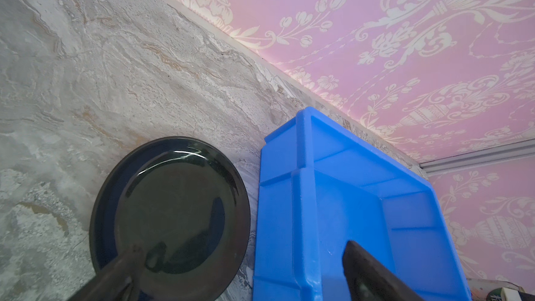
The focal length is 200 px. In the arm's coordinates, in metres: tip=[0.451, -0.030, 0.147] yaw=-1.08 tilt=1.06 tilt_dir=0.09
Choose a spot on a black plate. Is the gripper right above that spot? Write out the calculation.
Black plate: at (172, 210)
Spot straight below the gripper: (162, 251)
Offset right in the picture: about 0.004 m
Offset up in the picture: about 0.034 m
Picture right, in the arm's axes = (cos(yaw), sin(yaw)) = (cos(-1.08), sin(-1.08)) = (0.471, -0.882)
Picture up, in the arm's axes = (-sin(yaw), cos(yaw)) = (0.882, 0.471)
Move = offset right * picture right + offset up * picture up = 0.004 * (0.471, -0.882) + 0.034 * (0.882, 0.471) = (0.032, 0.012) m
Goal = tip + move = (0.451, -0.030) + (0.032, 0.012) = (0.483, -0.018) m
Distance to move = sqrt(0.032^2 + 0.012^2) = 0.034 m
Lined up (within 0.02 m)? 0.034 >= 0.02, so no
